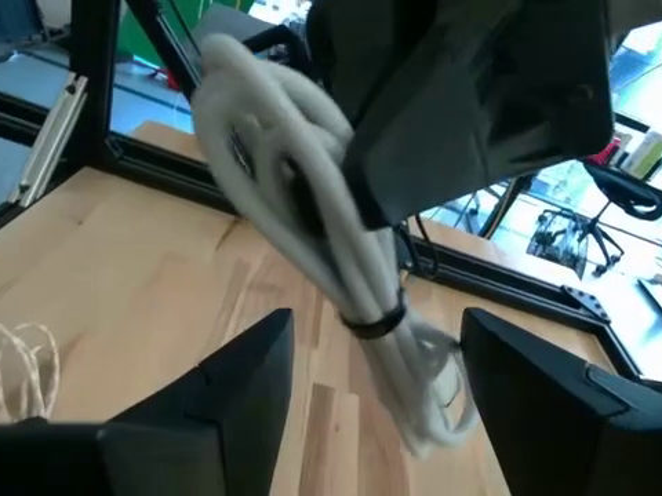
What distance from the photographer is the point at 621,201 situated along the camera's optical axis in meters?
2.83

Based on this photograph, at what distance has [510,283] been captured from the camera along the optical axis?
2.128 ft

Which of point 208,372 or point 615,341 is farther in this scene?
point 615,341

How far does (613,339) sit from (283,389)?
66.8 cm

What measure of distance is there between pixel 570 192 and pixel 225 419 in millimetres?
3634

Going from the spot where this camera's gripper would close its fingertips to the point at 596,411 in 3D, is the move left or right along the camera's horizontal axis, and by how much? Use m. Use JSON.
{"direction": "right", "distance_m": 0.022}

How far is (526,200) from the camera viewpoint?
332.3cm

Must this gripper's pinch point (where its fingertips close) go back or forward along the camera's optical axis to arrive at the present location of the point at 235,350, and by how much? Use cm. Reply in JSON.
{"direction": "back", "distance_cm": 2.8}

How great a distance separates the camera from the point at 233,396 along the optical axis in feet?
0.21

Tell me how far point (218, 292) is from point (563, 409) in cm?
41.3

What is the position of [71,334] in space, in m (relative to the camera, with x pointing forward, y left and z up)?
(0.358, 0.206, -0.068)

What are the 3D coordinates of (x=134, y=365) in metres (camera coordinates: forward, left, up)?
(0.354, 0.154, -0.093)

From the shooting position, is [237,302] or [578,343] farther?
[578,343]

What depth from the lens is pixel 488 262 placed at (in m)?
0.66

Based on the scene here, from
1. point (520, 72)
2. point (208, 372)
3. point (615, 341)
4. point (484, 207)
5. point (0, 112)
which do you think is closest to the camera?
point (208, 372)

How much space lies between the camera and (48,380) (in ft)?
1.05

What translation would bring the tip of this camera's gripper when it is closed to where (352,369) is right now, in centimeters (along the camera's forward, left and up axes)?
(31.9, -0.7, -9.8)

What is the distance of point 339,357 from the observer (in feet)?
1.43

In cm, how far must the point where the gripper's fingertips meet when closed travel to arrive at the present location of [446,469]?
32.4

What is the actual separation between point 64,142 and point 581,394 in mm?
553

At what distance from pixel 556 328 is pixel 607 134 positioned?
584 millimetres

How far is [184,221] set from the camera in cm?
52.8

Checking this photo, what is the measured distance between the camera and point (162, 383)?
0.35 meters

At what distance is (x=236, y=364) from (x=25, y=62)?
141.44 inches

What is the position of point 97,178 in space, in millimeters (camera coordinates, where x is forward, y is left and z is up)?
(537, 278, 83)

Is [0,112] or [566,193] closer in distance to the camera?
[0,112]

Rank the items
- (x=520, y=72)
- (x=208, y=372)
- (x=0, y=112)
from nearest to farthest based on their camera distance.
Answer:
(x=208, y=372), (x=520, y=72), (x=0, y=112)
